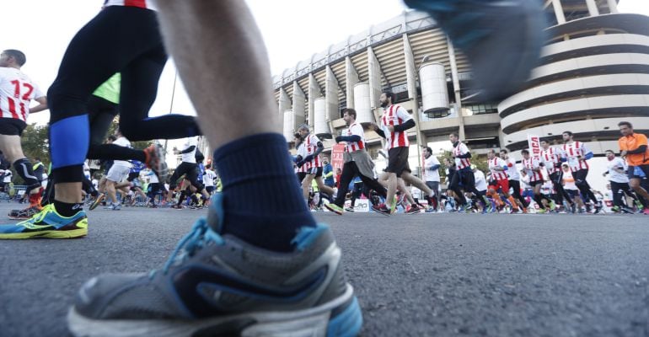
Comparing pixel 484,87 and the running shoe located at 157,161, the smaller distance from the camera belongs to pixel 484,87.
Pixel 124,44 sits 7 feet from the camera.
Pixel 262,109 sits 4 feet from the camera.
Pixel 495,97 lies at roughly 4 feet from the camera.
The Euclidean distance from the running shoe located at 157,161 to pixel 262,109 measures 4 feet.
